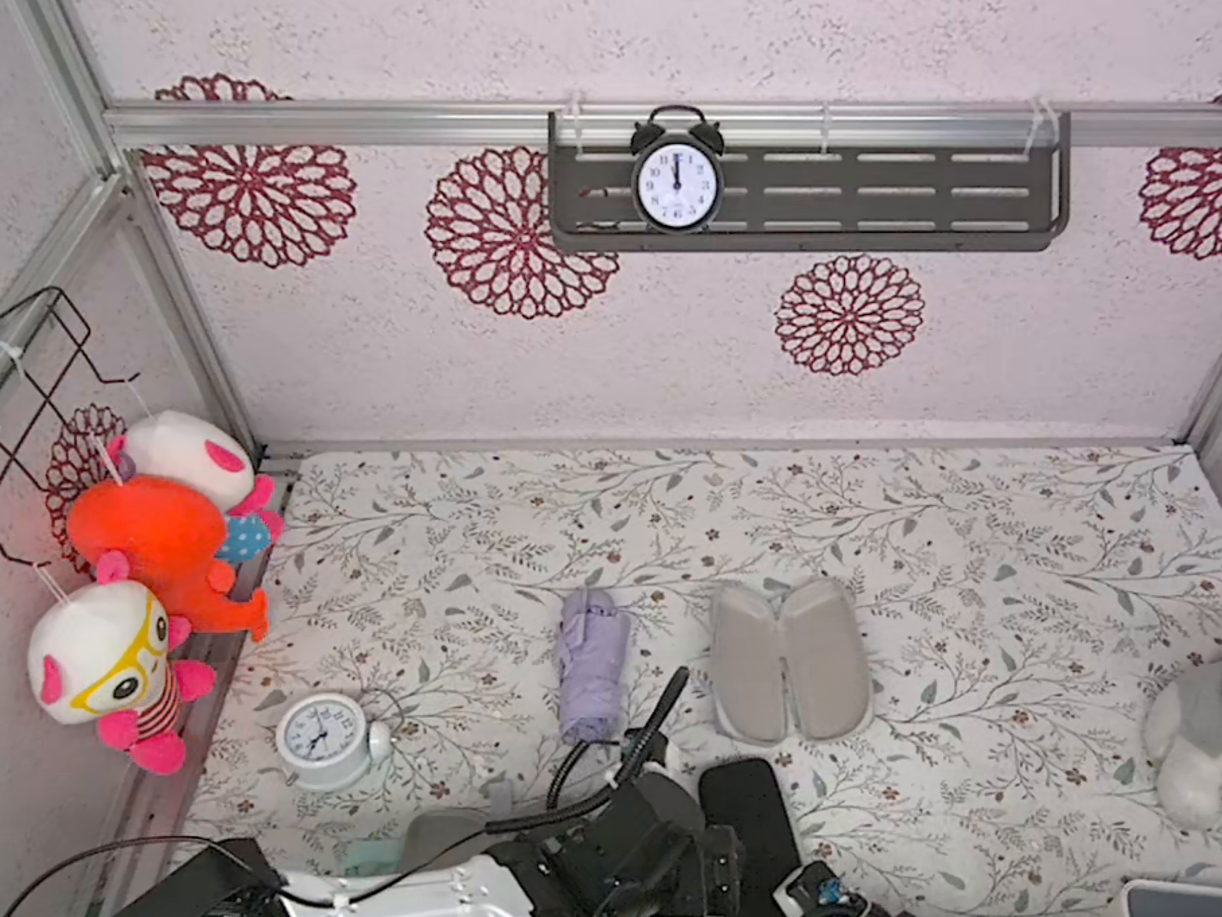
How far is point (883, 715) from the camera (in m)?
1.007
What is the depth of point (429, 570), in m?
1.128
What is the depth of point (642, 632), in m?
1.069
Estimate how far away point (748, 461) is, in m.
1.234
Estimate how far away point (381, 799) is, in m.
0.946
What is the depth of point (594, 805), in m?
0.699
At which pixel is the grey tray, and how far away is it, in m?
(1151, 916), 0.820 m
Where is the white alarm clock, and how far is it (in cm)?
(326, 742), 94.7 cm
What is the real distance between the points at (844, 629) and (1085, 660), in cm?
25.6
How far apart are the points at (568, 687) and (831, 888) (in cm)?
35.8
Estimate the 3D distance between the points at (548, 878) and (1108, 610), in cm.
71.8
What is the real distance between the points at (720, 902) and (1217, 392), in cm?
87.3
